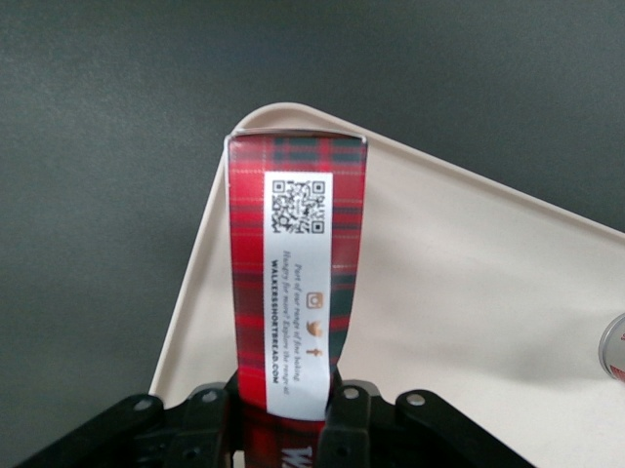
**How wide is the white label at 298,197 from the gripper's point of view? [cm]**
Maybe 1.8 cm.

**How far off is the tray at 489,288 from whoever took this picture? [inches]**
I'd estimate 9.5 in.

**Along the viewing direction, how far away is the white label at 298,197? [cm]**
About 10.0 cm from the camera.

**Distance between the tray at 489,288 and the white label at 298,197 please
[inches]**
They're about 7.4 in apart.

